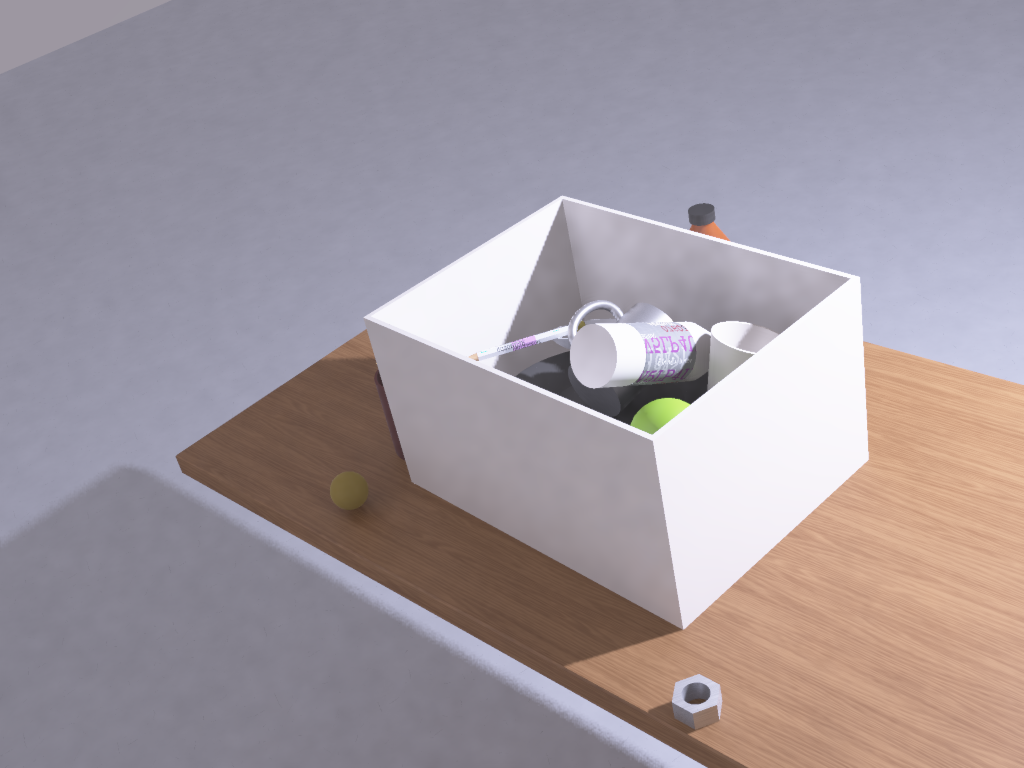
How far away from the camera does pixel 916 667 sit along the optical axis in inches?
43.65

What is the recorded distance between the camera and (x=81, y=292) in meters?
3.553

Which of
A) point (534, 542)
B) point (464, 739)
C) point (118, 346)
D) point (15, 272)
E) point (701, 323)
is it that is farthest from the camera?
point (15, 272)

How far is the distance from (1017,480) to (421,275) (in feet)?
7.021

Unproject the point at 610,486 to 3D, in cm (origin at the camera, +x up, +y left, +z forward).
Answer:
(-9.2, -8.8, 116.2)

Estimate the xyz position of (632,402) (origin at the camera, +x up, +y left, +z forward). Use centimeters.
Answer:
(-1.9, -12.6, 135.5)

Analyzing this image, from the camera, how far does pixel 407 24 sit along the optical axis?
16.390 feet

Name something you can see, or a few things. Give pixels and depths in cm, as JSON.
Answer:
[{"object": "ball", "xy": [349, 490], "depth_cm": 141.7}, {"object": "pencil", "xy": [523, 343], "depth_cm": 142.5}]

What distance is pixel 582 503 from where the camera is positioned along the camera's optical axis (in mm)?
1213

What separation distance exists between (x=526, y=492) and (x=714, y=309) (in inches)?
11.78

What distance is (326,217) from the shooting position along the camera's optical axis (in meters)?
3.656

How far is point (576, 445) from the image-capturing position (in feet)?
3.834

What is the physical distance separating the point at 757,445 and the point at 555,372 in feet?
0.993

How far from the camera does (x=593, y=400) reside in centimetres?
133.1

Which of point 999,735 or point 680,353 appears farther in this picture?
point 680,353

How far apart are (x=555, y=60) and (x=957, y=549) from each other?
3389mm

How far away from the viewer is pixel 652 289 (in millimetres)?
1455
